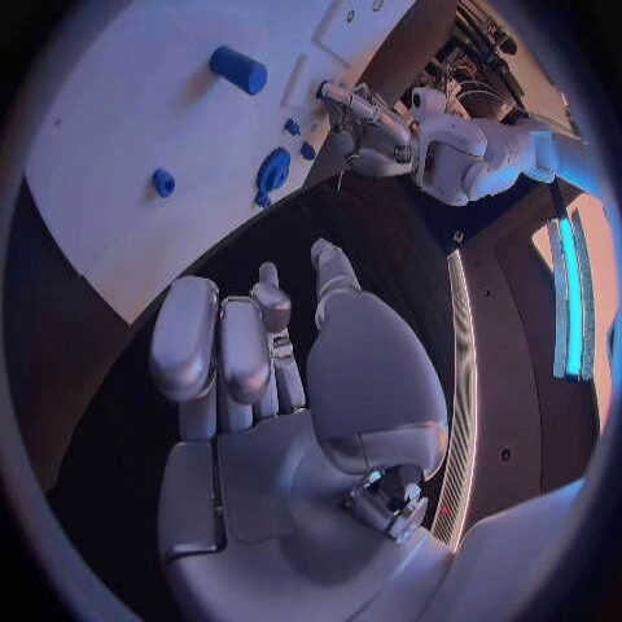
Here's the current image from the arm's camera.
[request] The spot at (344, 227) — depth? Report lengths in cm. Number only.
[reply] 98.7
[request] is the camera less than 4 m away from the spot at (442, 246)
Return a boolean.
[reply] true
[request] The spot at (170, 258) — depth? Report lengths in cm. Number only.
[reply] 16.0
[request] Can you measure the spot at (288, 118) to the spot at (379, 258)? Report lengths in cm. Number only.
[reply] 102.6
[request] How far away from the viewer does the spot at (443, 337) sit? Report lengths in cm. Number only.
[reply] 123.2
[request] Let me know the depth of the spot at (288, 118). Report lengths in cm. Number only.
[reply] 16.3
